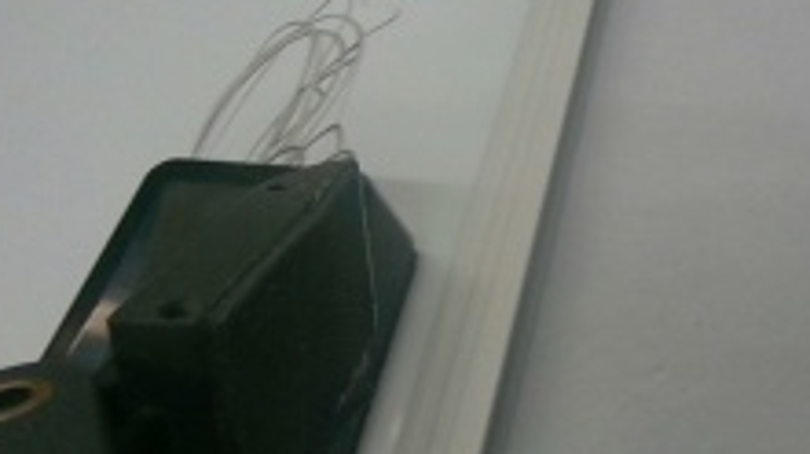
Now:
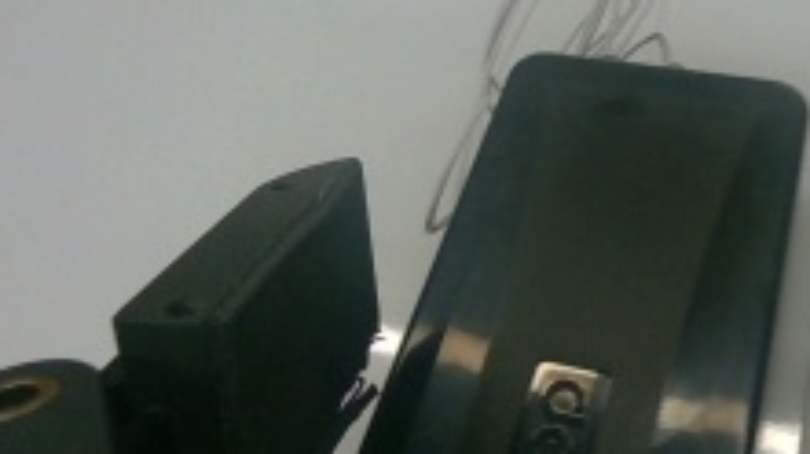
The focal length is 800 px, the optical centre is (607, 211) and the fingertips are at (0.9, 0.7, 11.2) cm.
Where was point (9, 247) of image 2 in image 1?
out of view
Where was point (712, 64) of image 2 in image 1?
[377, 147]
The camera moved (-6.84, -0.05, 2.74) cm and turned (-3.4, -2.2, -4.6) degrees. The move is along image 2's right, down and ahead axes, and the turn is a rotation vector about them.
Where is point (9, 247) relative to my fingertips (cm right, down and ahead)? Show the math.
In image 1: out of view, so can't triangulate
Depth ≈ 16.3 cm
Right of the camera = (x − centre x) × depth / focal length = (9 − 607) × 16.3 / 800 = -12.2 cm
Down from the camera = (y − centre y) × depth / focal length = (247 − 211) × 16.3 / 800 = 0.7 cm
Offset = (right, down, depth) − fingertips = (-12.2, 0.7, 16.3) − (0.9, 0.7, 11.2) = (-13.1, 0.0, 5.1) cm
Between the fingers? no
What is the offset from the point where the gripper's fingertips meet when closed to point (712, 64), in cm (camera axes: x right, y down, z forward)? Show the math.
In image 1: (377, 147)
Lens distortion: small
With the camera's turn undone = (377, 147) rotated by (3.4, 2.2, 4.6) degrees = (416, 83)
Disparity in x = 416 − 712 = -296 px
Pixels from centre = 416 − 607 = -191 px
Depth = (focal length × move right − pixels from centre × move ahead) / disparity = (800 × (-6.84) − (-191) × 2.74) / (-296) = (-5472 − (-523.34)) / (-296) = -4948.66 / (-296) = 16.7 cm
Right of the camera = (x − centre x) × depth / focal length = (712 − 607) × 16.7 / 800 = 2.2 cm
Down from the camera = (y − centre y) × depth / focal length = (64 − 211) × 16.7 / 800 = -3.1 cm
Offset = (right, down, depth) − fingertips = (2.2, -3.1, 16.7) − (0.9, 0.7, 11.2) = (1.3, -3.8, 5.5) cm
Between the fingers? no
